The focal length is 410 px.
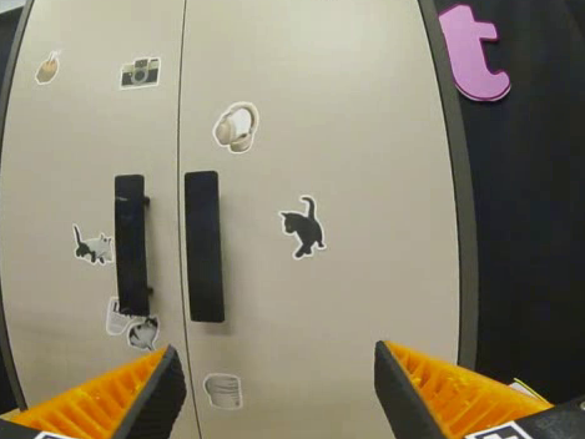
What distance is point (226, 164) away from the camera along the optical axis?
1.177 feet

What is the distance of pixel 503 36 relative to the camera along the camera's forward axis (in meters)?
0.77

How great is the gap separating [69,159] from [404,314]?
385mm

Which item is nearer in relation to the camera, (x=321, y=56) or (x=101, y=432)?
(x=101, y=432)

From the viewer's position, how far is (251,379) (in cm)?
35.4

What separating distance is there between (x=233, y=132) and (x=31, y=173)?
0.25 meters

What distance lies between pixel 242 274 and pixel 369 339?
13.5 centimetres

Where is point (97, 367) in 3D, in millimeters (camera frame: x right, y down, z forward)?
(-207, 193, 373)

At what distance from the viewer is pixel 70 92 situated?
1.255 ft

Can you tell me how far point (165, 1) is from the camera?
37.5cm

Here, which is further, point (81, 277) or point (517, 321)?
point (517, 321)

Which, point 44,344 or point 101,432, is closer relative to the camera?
point 101,432

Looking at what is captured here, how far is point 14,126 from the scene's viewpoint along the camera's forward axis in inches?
15.37

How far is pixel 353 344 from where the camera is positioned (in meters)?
0.35

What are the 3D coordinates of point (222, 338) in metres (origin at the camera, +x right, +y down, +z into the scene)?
(-0.064, 0.129, 0.357)

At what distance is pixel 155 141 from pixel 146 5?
198mm

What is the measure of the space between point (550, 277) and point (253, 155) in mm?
734

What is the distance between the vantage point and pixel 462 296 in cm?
33.9

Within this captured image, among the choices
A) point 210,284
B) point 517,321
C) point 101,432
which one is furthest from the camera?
point 517,321

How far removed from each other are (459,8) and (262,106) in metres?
0.77

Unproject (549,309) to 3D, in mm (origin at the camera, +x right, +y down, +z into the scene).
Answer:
(557, 248, 719)

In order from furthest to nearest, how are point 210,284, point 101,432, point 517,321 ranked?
point 517,321 → point 210,284 → point 101,432

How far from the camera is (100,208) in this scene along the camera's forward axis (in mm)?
372
